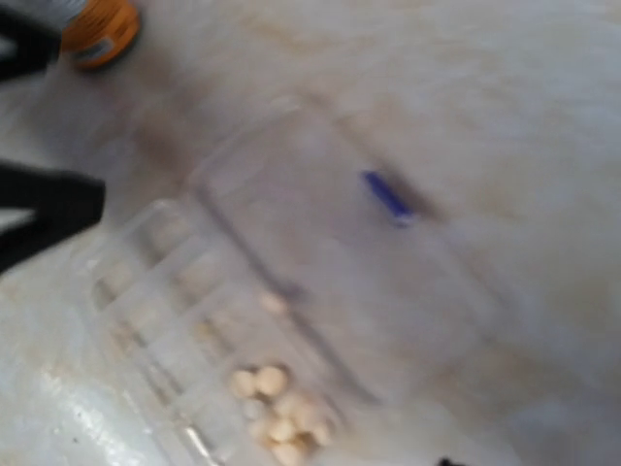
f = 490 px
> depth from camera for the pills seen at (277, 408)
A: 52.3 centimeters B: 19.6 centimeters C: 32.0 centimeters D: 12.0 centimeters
B
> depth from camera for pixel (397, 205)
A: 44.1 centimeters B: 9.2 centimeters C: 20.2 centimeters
C
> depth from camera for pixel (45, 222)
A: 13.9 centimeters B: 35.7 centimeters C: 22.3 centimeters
A
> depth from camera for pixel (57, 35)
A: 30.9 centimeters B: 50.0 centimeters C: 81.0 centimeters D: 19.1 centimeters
D
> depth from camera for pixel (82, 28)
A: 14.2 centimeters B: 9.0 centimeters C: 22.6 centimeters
C
